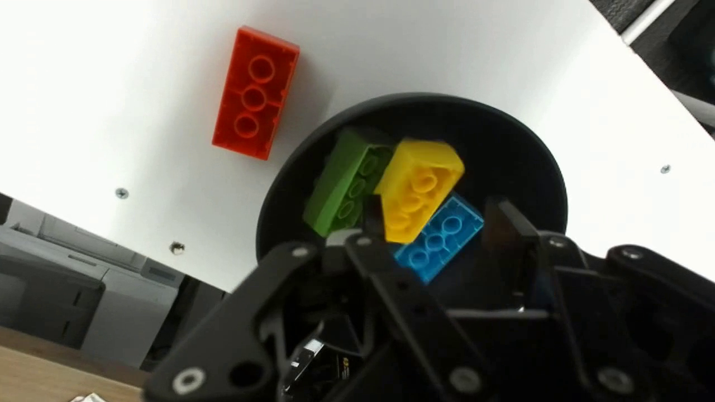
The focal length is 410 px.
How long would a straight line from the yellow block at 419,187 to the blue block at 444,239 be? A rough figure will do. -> 62 millimeters.
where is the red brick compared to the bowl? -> it's on the white surface next to the bowl, to its upper left.
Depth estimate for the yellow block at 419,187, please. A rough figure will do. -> 199 millimeters.
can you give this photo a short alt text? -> robot gripper over toy bricks and a black bowl
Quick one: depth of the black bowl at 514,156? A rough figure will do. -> 229 millimeters.
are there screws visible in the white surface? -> yes, a few small screws can be seen in it.
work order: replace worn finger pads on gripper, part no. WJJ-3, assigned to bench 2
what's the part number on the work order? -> WJJ-3
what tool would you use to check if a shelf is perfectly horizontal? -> a spirit level
